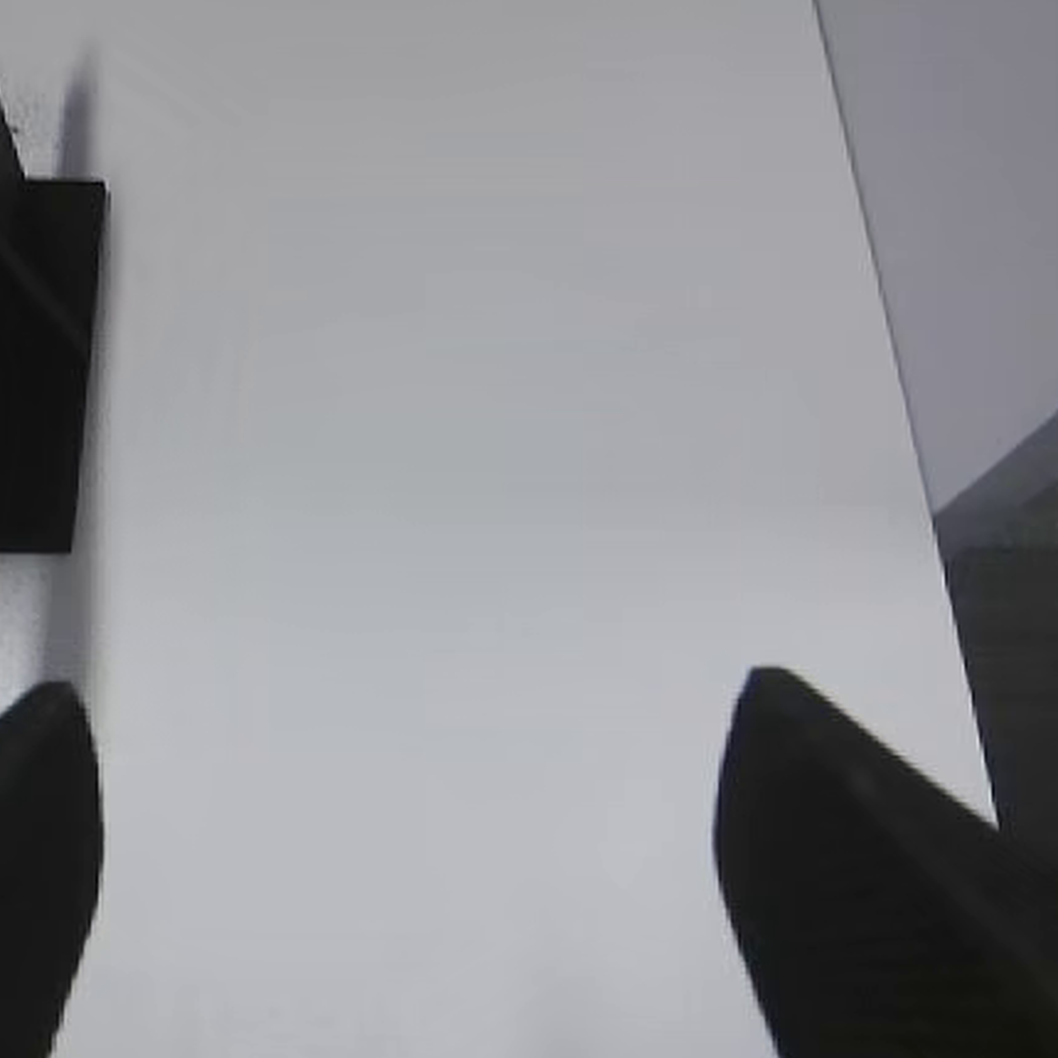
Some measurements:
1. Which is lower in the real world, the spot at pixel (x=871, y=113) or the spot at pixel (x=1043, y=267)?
The one that's lower is the spot at pixel (x=871, y=113).
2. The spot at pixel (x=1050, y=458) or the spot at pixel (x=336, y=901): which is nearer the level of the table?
Of the spot at pixel (x=1050, y=458) and the spot at pixel (x=336, y=901), the spot at pixel (x=336, y=901) is lower.
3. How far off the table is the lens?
The camera is 39.0 cm above the table.
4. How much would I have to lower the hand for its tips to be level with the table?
The tool tip's height over the table is 26.9 cm.
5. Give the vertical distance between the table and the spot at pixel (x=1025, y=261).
Measured up from the table, the spot at pixel (x=1025, y=261) is at 8.4 cm.
